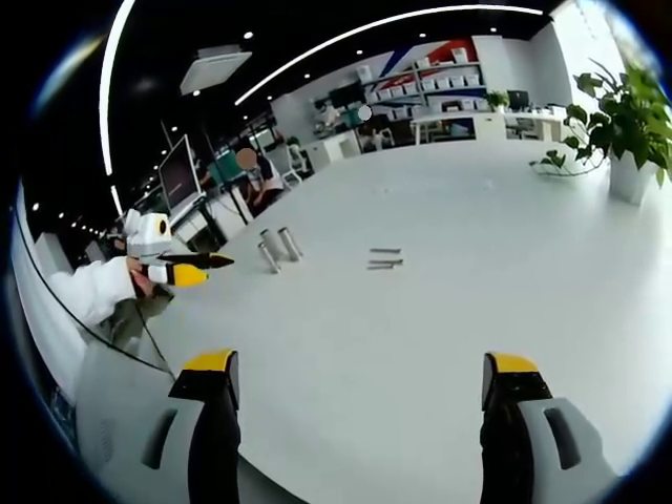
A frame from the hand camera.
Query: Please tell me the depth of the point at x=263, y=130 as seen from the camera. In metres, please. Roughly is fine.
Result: 4.92 metres
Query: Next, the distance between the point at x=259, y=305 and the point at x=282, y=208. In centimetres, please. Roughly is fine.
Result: 47 centimetres
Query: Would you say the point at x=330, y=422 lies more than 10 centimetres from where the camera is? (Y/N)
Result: Y
